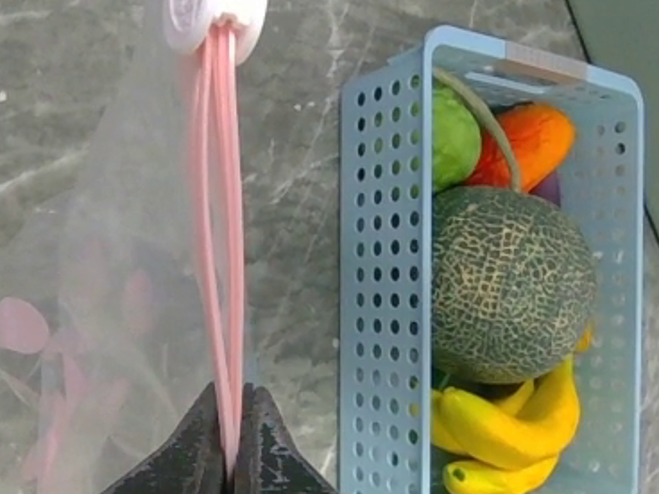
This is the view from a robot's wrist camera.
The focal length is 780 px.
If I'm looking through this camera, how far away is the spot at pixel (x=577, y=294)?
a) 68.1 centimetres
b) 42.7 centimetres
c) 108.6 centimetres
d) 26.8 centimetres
b)
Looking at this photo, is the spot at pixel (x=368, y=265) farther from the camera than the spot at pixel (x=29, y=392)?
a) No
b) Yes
b)
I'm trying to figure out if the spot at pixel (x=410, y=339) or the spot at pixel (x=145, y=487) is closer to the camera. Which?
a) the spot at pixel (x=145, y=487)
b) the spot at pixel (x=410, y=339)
a)
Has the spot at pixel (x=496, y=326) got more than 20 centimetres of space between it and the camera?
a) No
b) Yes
b)
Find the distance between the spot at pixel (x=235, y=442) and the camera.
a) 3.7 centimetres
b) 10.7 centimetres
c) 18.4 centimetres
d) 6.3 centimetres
b)
